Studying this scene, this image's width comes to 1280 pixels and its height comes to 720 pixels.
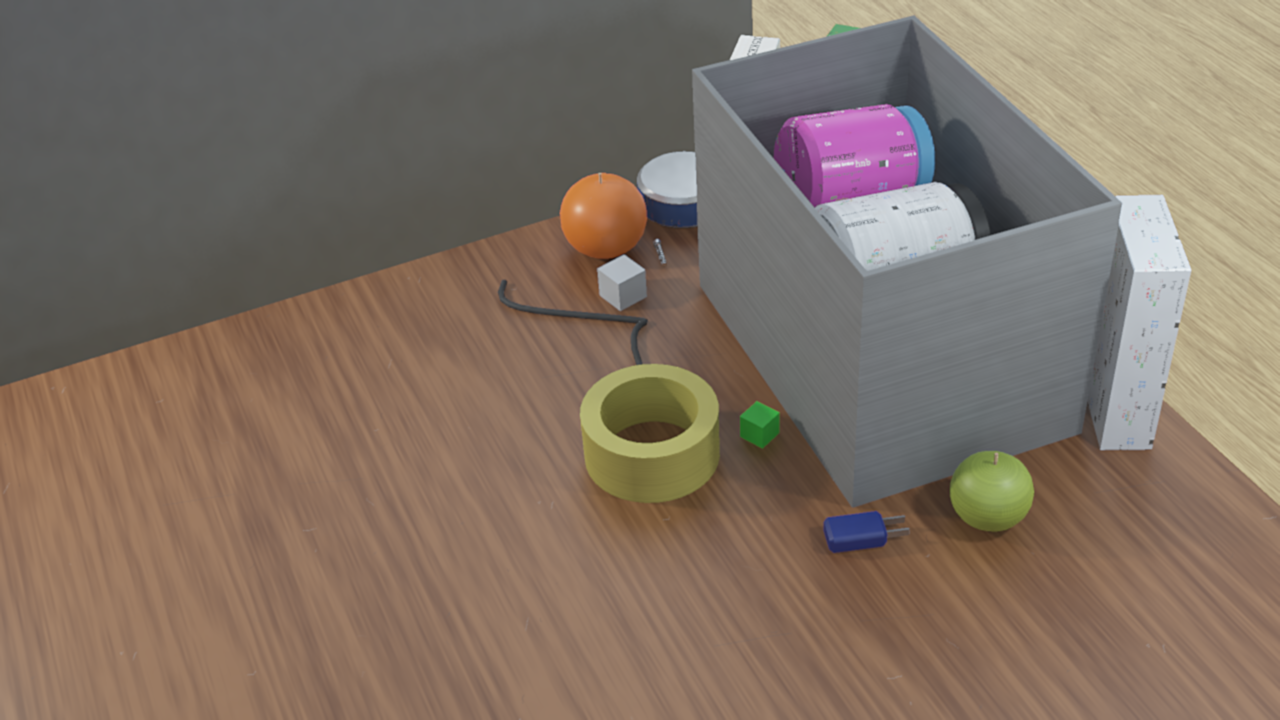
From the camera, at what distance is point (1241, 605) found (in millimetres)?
1093

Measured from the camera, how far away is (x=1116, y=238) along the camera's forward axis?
3.783 ft

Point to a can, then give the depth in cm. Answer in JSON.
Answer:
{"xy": [670, 190], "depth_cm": 145.5}

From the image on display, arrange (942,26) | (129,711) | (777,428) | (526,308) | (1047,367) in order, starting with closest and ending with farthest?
(129,711)
(1047,367)
(777,428)
(526,308)
(942,26)

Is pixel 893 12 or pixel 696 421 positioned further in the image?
pixel 893 12

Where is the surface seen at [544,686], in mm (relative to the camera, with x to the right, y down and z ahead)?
(-65, 223, 1073)

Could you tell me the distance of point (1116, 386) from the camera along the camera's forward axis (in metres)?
1.17

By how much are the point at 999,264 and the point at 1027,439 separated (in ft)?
0.62

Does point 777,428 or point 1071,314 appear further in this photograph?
point 777,428

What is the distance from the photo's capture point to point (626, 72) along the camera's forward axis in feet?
5.72

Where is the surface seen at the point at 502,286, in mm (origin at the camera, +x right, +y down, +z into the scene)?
(-123, -66, 1406)

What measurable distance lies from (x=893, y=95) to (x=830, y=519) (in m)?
0.40

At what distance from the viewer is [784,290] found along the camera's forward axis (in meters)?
1.19

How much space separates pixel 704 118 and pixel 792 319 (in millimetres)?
188

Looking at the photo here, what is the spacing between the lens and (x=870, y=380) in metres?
1.10

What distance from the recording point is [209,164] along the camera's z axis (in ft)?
5.23

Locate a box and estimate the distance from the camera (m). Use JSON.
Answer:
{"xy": [1138, 325], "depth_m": 1.134}

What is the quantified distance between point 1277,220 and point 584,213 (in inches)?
61.91

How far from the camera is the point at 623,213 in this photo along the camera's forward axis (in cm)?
139.3
